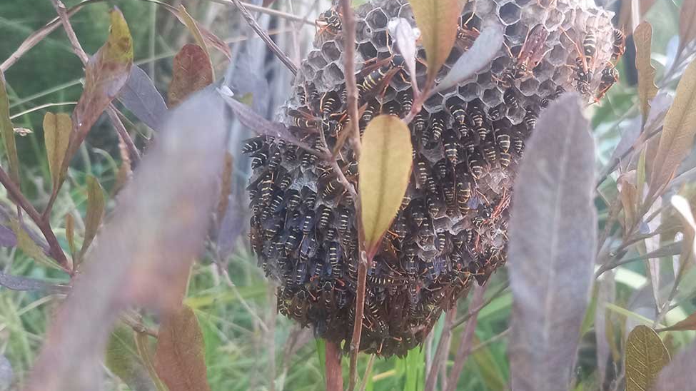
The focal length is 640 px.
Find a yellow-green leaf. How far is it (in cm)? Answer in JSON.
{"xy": [684, 119], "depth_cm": 18.9}
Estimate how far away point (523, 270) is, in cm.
11.5
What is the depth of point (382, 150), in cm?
13.8
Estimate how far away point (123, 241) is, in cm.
9.2
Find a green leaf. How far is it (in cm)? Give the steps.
Pixel: (103, 79)
Opposite edges: (67, 161), (123, 17)
Span in the image = sqrt((123 - 67)^2 + (161 - 17)^2) = 155 px
Real span ≈ 4.3 cm
Distance from the camera = focal length * real span / span in the image = 640 * 4.3 / 155 = 17.8 cm
